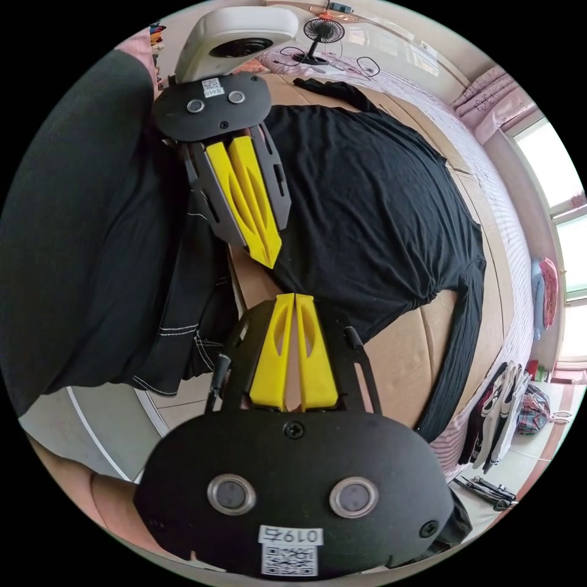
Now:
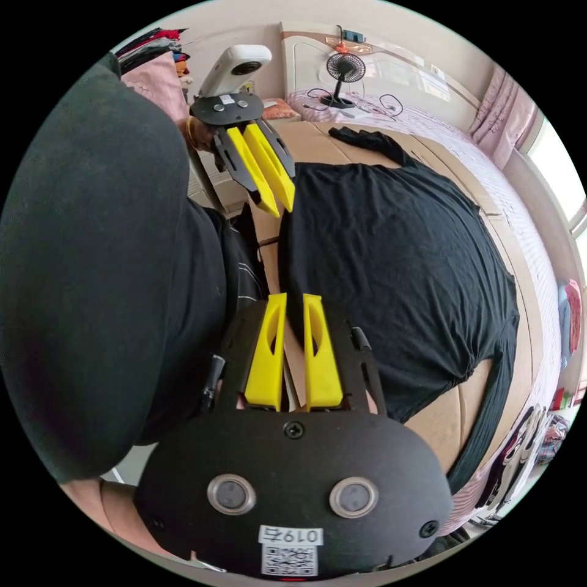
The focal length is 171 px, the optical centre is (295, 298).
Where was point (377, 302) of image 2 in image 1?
[328, 216]
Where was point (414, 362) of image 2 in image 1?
[370, 275]
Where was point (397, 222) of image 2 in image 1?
[350, 152]
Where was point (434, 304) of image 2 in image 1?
[388, 223]
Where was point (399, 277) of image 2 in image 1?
[351, 196]
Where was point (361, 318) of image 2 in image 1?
[311, 228]
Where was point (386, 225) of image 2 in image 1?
[339, 154]
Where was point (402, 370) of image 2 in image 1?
[358, 281]
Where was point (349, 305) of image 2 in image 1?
[299, 217]
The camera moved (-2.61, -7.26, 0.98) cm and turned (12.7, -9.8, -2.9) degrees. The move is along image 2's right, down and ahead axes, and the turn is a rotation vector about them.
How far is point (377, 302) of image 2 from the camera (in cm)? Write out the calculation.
Match in image 1: (328, 216)
Lens distortion: too large to triangulate
Depth by eye: about 23.9 cm
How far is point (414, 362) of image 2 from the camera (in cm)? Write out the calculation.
Match in image 1: (370, 275)
Lens distortion: too large to triangulate
Depth by eye: about 21.0 cm
